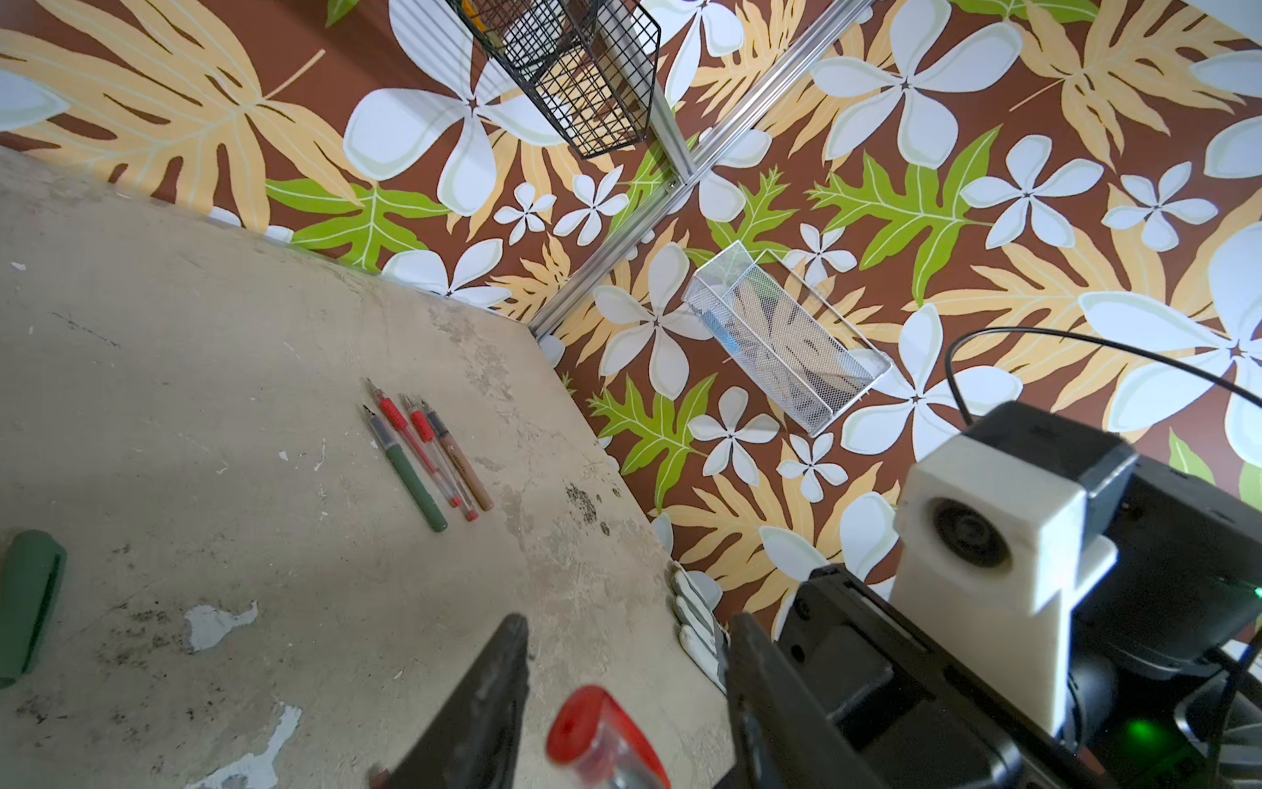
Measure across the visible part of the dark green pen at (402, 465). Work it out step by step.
True size: about 12.3 cm
Edges: (366, 406), (442, 530)
Size in pixels = sqrt((442 - 366)^2 + (530 - 406)^2) = 145 px
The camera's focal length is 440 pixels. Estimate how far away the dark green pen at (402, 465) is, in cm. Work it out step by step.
Depth = focal length * true size / size in pixels = 440 * 12.3 / 145 = 37.3 cm
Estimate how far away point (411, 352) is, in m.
0.496
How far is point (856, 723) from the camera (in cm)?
13.5
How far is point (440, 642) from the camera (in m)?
0.311
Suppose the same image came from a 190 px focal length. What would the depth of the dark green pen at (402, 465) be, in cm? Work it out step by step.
Depth = focal length * true size / size in pixels = 190 * 12.3 / 145 = 16.1 cm
